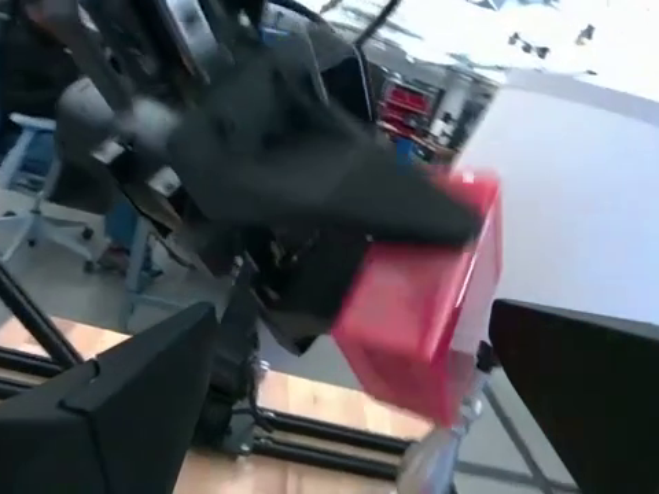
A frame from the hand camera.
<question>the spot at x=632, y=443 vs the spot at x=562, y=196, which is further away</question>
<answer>the spot at x=562, y=196</answer>
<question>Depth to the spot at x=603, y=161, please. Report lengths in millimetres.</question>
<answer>322 millimetres</answer>
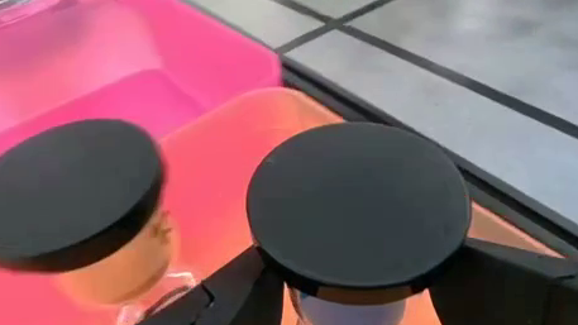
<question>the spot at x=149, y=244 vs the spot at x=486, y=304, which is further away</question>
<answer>the spot at x=149, y=244</answer>
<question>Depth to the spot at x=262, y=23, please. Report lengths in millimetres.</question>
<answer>2255 millimetres</answer>
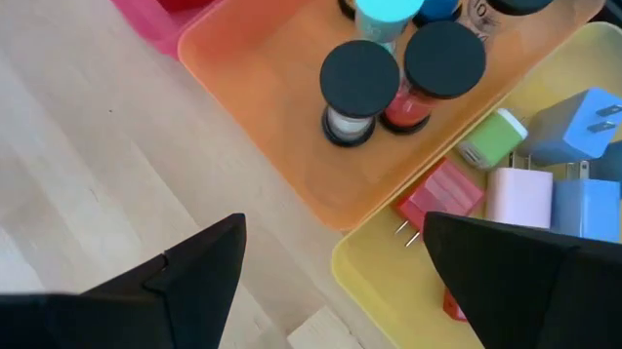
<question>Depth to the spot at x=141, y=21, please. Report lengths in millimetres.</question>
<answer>303 millimetres</answer>
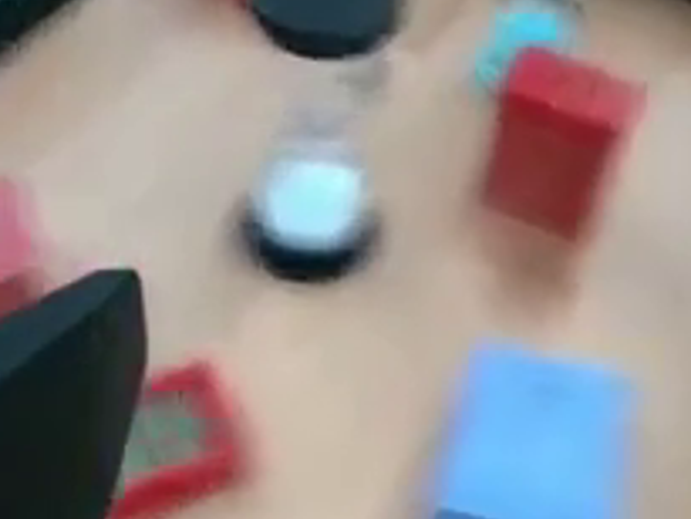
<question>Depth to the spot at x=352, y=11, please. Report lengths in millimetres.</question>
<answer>299 millimetres</answer>
